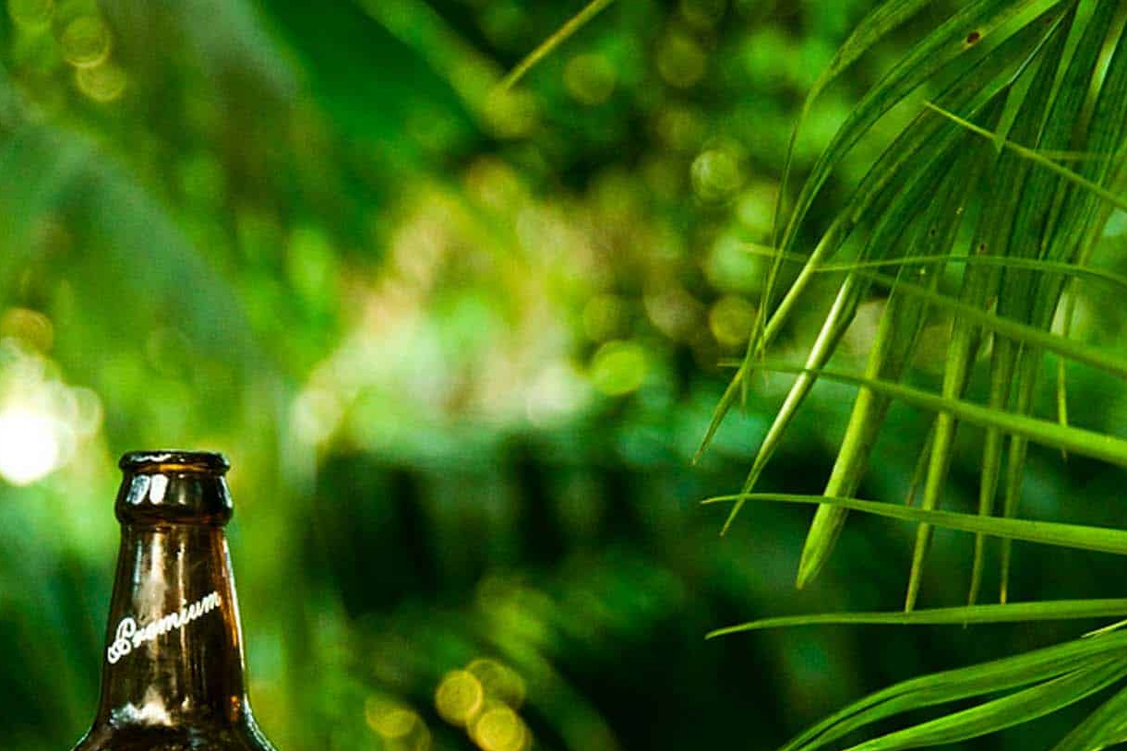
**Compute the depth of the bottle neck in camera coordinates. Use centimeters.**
82.6 cm

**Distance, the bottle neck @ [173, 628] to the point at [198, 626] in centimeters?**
0.6 cm

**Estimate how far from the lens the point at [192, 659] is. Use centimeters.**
82.2 cm

